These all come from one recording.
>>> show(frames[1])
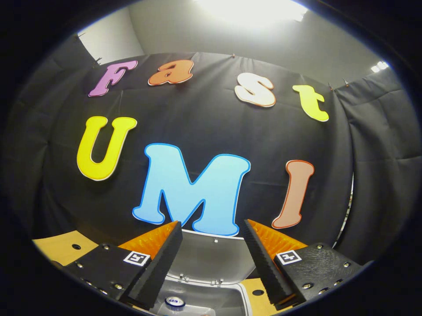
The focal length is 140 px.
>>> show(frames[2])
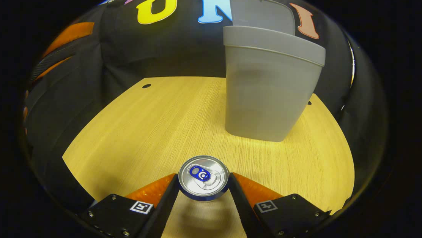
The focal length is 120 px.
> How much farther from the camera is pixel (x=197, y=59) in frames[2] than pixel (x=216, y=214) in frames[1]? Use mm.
174 mm.
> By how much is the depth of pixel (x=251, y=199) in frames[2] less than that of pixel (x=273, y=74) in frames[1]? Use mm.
457 mm.
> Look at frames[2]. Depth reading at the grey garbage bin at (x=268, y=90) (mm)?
188 mm.
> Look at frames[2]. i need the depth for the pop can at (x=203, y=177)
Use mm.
119 mm.
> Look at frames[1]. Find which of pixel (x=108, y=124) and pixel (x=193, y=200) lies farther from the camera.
Pixel (x=108, y=124).
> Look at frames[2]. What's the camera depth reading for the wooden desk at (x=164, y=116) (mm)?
350 mm.
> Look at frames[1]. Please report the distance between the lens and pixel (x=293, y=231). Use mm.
404 mm.
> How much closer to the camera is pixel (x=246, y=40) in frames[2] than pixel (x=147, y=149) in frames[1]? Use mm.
279 mm.
